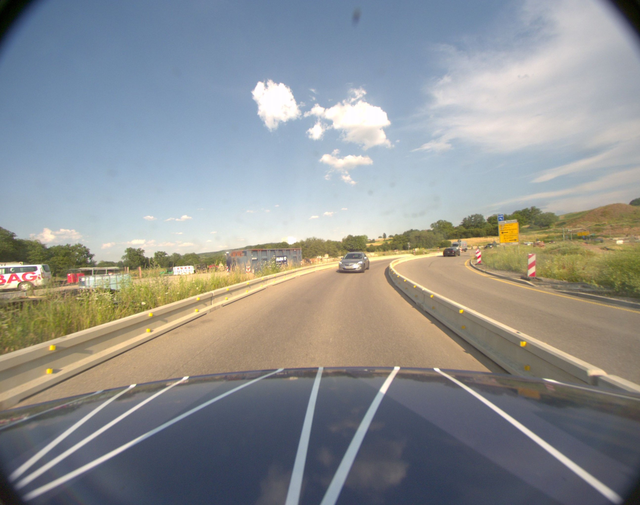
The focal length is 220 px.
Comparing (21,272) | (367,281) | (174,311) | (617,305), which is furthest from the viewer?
(21,272)

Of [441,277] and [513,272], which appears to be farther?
[513,272]

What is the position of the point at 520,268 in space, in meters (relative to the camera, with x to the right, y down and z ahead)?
(12.14, 0.83, 13.72)

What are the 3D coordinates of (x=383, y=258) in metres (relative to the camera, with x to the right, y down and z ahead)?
(9.77, 0.52, 35.38)

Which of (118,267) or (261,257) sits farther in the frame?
(118,267)

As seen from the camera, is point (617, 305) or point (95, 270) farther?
point (95, 270)

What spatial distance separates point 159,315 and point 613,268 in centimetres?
1226

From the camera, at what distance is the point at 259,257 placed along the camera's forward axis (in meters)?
17.2

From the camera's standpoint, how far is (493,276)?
12.9 m

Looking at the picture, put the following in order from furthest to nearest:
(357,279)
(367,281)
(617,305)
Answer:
(357,279) > (367,281) > (617,305)

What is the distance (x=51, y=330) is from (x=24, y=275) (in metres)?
23.5

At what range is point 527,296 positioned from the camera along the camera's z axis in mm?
7798

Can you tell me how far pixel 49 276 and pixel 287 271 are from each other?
2095cm

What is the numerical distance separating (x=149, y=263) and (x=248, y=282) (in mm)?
3339

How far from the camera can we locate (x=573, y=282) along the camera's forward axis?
32.7ft

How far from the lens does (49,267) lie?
60.9 feet

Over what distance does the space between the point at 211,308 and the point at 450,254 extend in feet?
121

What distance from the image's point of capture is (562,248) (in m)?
25.3

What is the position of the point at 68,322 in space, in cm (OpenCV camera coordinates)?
(-384, 102, 341)

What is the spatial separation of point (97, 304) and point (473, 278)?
1497cm

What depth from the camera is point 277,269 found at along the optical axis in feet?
39.3

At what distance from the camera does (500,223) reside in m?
30.6

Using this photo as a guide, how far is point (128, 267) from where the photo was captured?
25.9m
